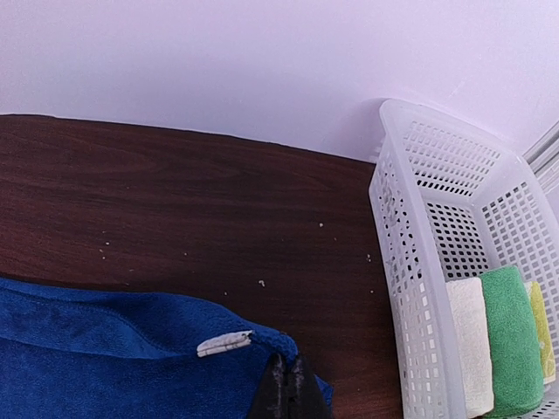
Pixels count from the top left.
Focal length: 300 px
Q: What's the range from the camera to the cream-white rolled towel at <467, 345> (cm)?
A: 20.4 cm.
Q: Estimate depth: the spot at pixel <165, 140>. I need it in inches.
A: 11.5 in.
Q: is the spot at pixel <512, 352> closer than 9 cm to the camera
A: Nope.
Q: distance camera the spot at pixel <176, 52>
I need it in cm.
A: 23.1 cm.
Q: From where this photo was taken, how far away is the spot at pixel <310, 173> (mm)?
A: 323 mm.
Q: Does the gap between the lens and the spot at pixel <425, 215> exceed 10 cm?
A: Yep.
